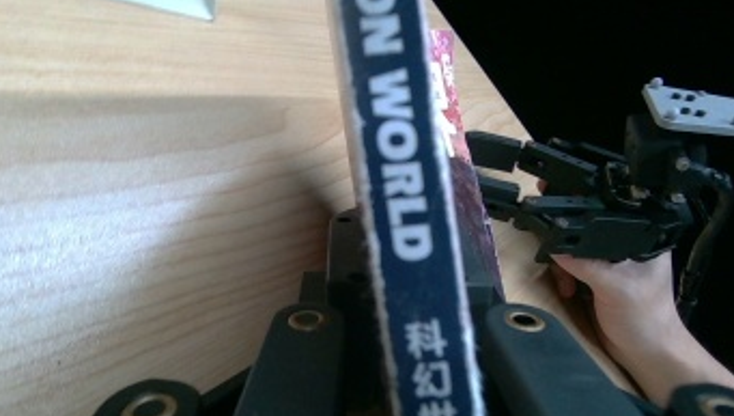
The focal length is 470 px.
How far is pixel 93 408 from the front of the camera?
11.6 cm

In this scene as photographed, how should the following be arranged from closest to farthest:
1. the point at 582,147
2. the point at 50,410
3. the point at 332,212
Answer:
the point at 50,410 < the point at 332,212 < the point at 582,147

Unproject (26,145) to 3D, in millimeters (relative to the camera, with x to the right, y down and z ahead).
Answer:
(-106, -20, 140)

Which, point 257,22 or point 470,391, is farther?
point 257,22

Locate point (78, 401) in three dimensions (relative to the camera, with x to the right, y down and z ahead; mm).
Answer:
(-75, 50, 115)

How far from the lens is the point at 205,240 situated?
0.545 ft

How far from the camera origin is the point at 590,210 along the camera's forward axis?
273 millimetres

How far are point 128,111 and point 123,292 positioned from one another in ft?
0.24

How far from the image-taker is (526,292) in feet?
1.00

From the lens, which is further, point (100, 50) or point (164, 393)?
point (100, 50)

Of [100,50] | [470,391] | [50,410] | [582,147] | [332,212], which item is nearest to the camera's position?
[470,391]

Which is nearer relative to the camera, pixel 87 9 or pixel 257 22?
pixel 87 9

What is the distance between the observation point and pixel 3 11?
158 mm

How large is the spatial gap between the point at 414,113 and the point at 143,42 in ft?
0.62

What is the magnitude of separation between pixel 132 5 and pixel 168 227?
11.2 centimetres

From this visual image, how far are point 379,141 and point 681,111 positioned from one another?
0.871ft

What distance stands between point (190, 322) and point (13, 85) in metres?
0.10

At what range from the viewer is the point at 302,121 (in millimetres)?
243

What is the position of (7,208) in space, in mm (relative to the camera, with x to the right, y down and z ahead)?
(-102, 0, 127)

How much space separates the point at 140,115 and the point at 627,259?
271 millimetres

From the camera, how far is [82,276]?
5.16 inches

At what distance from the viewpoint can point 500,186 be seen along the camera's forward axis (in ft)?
0.92

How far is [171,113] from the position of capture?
18.6 centimetres
